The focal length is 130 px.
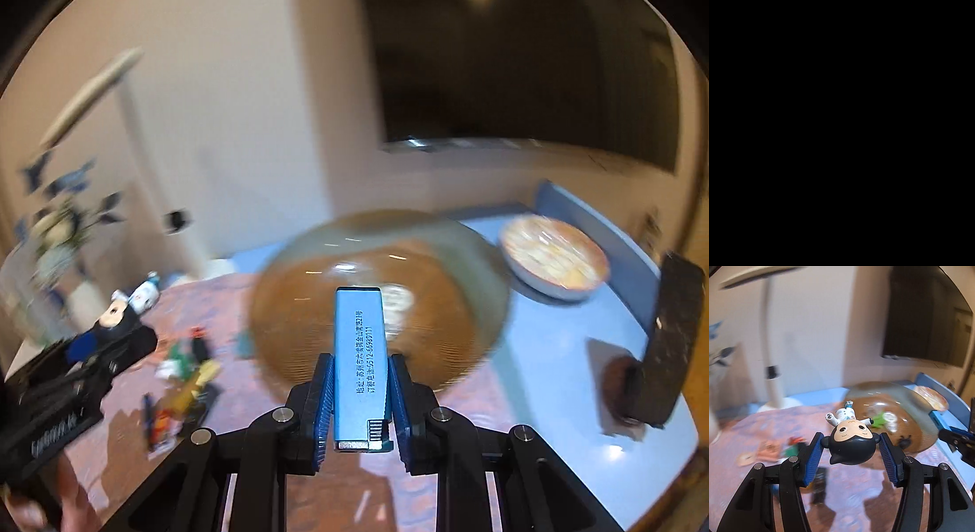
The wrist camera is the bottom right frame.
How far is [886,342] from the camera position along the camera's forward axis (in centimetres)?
34.8

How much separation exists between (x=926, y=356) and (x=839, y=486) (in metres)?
0.57

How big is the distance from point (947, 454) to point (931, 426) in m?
0.11

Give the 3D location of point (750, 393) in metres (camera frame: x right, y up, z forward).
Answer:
(-0.336, 0.022, 0.372)

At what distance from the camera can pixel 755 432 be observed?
265 millimetres

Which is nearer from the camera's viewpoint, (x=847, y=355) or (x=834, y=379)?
(x=847, y=355)

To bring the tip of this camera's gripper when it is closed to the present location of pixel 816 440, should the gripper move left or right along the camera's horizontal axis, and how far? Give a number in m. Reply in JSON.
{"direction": "left", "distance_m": 0.030}

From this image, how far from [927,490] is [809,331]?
0.53 m

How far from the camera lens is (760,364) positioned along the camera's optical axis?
338mm

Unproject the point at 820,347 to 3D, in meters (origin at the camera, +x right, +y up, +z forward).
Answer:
(-0.073, 0.170, 0.389)

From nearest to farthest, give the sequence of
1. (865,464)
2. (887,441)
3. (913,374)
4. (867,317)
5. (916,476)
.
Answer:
1. (916,476)
2. (887,441)
3. (865,464)
4. (867,317)
5. (913,374)

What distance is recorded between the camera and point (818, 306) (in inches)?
12.04

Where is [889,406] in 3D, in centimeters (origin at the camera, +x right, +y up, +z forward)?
(15.5, -2.4, 38.6)

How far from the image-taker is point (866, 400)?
37.3cm

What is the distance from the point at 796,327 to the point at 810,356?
11.1cm

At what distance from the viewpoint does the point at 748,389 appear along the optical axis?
361mm

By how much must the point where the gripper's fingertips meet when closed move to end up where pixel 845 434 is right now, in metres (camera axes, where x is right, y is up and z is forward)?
(-0.005, 0.010, -0.030)

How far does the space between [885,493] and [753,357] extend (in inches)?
19.68

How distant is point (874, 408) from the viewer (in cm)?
37.0

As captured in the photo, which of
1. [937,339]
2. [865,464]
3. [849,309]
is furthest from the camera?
[937,339]

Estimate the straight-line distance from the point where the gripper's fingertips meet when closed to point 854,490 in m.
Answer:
0.14

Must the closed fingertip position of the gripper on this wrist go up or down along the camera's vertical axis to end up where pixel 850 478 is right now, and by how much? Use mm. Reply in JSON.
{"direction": "down", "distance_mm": 116}

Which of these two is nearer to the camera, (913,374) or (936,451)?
(936,451)

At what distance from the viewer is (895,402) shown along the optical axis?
1.314 feet

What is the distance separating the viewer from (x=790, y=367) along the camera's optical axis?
1.269 feet

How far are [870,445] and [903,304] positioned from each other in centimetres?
42.6

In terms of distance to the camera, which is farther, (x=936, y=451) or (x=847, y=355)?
(x=847, y=355)
